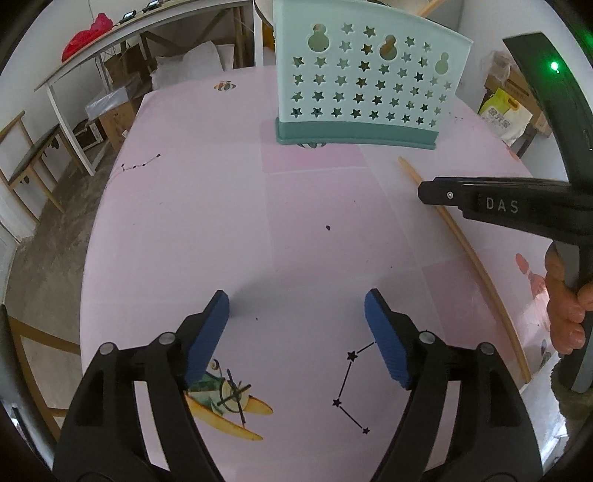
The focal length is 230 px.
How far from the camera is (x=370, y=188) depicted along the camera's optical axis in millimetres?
175

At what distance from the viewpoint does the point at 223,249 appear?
14.1 cm

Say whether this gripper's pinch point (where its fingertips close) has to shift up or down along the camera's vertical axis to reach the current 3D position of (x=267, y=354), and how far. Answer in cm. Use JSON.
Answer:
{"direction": "down", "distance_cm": 2.7}

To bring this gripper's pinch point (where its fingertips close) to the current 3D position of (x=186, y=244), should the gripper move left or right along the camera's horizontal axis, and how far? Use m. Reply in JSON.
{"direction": "left", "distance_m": 0.075}

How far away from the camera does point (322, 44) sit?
0.126 meters

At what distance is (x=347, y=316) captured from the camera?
0.120 metres

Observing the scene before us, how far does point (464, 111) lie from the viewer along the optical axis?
31.5 cm

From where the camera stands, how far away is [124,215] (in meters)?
0.156

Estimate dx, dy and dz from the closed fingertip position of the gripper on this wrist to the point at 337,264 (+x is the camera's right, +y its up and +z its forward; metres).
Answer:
(0.025, 0.017, 0.007)

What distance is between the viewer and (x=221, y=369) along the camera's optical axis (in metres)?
0.101

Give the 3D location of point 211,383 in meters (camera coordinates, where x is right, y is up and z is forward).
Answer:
(-0.046, -0.078, 0.096)

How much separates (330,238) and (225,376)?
10.6 cm

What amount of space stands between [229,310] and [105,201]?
18.0 centimetres

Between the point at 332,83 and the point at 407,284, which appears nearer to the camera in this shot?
the point at 407,284

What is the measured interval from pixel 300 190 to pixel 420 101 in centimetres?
15.2

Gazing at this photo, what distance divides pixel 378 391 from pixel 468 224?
0.509 feet

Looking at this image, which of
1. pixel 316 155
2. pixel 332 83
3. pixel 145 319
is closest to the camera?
pixel 145 319

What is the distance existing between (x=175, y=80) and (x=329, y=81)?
1302mm

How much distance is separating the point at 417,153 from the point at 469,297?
158 mm

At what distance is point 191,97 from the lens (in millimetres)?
287

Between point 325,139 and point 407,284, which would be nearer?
point 407,284

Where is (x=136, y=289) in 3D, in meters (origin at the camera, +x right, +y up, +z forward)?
(-0.108, -0.036, 0.122)

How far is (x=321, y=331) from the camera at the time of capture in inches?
4.54

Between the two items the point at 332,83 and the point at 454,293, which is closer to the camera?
the point at 454,293

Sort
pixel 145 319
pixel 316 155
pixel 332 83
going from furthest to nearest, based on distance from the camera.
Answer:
pixel 316 155
pixel 332 83
pixel 145 319

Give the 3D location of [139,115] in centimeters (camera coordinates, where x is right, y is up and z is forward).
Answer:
(-26.5, 20.1, 27.3)

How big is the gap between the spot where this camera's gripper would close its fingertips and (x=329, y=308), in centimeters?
2.1
